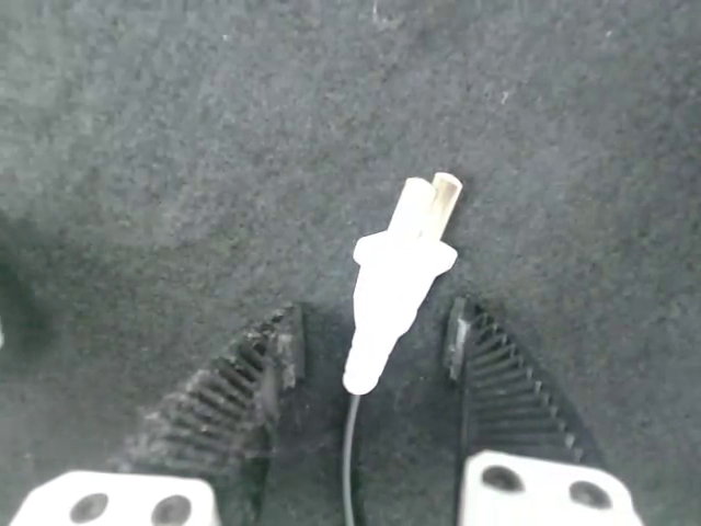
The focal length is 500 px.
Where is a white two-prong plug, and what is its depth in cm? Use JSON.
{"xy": [404, 274], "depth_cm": 10.5}
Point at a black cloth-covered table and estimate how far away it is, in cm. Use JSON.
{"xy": [570, 111], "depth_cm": 10.7}
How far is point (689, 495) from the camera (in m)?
0.139
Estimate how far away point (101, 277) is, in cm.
11.8
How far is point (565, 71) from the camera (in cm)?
10.5
